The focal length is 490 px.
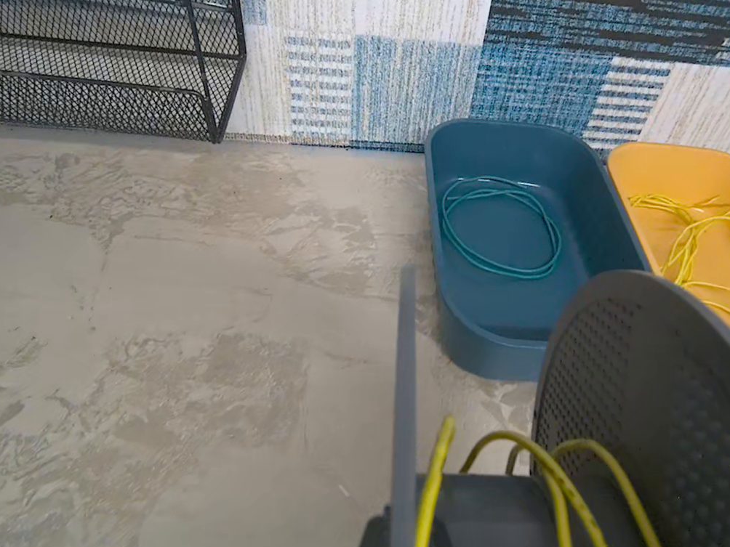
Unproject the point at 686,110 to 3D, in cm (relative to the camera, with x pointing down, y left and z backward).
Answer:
(-17.6, -37.1, -52.9)

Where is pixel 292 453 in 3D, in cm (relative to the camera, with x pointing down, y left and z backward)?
(11.0, 4.6, -32.7)

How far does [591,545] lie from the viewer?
0.367 ft

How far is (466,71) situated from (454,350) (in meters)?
0.299

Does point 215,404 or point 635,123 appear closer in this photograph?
point 215,404

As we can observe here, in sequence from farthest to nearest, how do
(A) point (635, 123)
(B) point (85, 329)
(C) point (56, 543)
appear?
(A) point (635, 123) → (B) point (85, 329) → (C) point (56, 543)

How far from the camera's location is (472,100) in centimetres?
52.9

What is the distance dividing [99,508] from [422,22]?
45.2 cm

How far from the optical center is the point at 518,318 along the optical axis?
399 millimetres

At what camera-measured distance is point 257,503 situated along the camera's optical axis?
12.12 inches

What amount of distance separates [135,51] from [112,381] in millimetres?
294

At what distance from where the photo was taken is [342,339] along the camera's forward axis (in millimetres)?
383

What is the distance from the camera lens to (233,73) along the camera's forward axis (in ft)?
1.501

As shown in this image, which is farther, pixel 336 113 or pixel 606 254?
pixel 336 113

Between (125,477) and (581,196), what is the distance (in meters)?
0.421

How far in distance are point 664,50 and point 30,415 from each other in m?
0.628

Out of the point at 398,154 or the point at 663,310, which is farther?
the point at 398,154

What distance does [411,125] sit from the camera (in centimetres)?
55.0

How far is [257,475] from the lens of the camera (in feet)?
1.042

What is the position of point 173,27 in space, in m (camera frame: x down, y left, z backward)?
(-0.215, 0.176, -0.474)

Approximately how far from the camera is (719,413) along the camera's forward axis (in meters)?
0.086

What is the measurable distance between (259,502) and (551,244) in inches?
12.79

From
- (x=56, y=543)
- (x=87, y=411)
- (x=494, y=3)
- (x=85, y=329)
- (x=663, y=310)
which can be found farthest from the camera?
(x=494, y=3)
